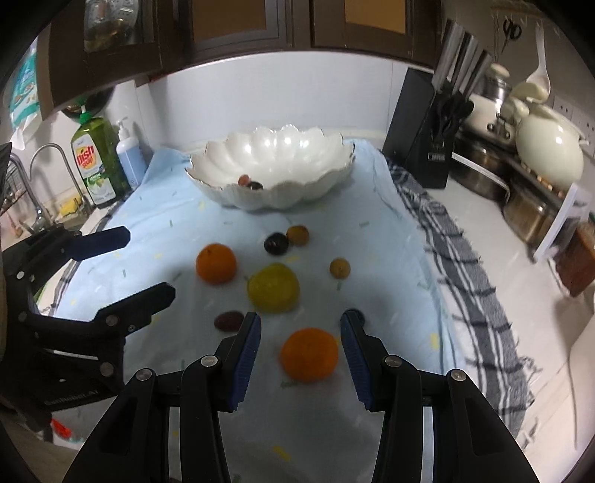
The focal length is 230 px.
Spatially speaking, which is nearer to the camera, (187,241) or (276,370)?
(276,370)

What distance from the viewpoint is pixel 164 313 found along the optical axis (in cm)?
21.0

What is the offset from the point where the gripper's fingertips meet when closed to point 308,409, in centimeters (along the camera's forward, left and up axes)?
(1.7, -0.4, -8.1)

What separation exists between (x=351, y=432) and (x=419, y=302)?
14.0cm

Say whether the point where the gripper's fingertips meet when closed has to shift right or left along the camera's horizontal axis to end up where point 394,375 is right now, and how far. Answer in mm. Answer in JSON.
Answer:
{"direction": "right", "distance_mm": 31}

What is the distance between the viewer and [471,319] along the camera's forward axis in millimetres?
193

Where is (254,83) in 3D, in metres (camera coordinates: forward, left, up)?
(0.372, 0.097, 0.358)

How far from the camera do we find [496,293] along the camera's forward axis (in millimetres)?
206

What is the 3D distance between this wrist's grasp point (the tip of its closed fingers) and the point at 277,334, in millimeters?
78

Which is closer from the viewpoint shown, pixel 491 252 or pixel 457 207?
pixel 491 252

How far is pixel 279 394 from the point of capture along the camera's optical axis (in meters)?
0.155

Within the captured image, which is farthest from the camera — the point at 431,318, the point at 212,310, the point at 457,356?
the point at 212,310

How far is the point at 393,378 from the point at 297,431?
11.6 cm

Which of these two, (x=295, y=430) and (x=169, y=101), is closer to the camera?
(x=295, y=430)

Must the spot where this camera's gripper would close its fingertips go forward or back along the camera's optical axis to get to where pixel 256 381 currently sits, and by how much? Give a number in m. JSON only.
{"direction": "forward", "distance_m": 0.035}

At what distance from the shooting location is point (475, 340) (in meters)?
0.175

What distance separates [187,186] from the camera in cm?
39.9

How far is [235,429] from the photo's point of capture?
5.24 inches

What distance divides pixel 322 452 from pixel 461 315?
0.634 feet

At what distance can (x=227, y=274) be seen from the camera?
0.755 ft

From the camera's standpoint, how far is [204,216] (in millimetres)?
324

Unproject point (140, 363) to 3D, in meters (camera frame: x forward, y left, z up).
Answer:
(0.167, 0.159, -0.107)

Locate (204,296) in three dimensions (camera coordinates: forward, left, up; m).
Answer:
(0.227, 0.103, -0.043)

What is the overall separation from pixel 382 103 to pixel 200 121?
0.415 metres

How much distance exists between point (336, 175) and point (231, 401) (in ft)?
0.911

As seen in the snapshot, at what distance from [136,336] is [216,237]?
16.3 centimetres

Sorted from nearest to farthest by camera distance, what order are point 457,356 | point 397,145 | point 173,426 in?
point 173,426 → point 457,356 → point 397,145
